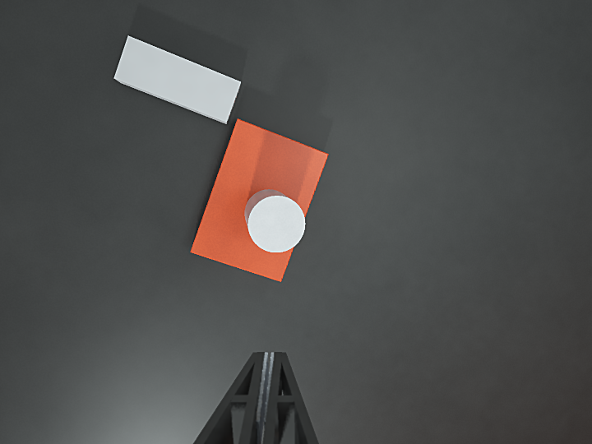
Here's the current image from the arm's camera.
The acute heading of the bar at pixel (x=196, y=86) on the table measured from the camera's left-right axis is 21°.
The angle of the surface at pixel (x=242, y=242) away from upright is 90°.
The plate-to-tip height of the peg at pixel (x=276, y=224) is 4 cm.
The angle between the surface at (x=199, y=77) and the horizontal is 0°.
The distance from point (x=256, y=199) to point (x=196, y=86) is 7 cm.
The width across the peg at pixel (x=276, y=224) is 3 cm.
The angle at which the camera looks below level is 78°.
